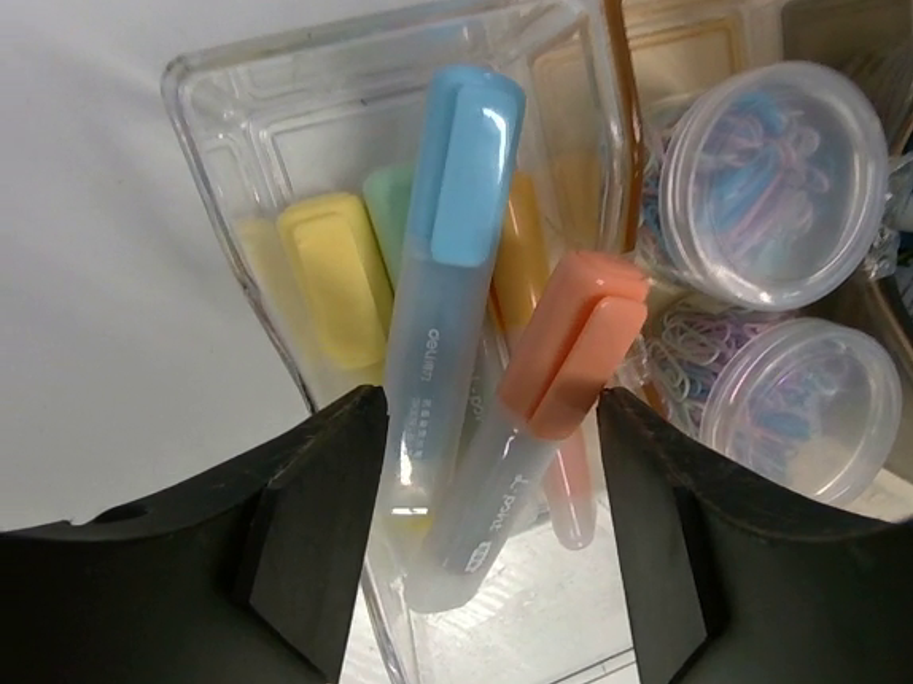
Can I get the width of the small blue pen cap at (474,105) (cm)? 2.1 cm.
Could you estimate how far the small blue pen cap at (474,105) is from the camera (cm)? 13.2 cm.
